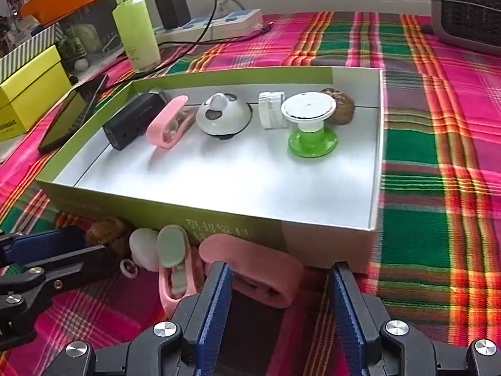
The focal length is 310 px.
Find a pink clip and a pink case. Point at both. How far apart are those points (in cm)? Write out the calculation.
Pink clip: pixel (165, 131), depth ≈ 22.4 cm
Pink case: pixel (269, 276), depth ≈ 12.5 cm
Difference in the image plane ≈ 11.9 cm
Depth difference = 22.4 - 12.5 = 9.9 cm
Distance = sqrt(difference in the image plane^2 + depth difference^2) = sqrt(11.9^2 + 9.9^2) = 15.5 cm
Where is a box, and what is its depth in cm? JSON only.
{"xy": [245, 187], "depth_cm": 19.0}
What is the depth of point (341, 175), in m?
0.18
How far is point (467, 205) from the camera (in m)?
0.15
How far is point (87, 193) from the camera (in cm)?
16.2
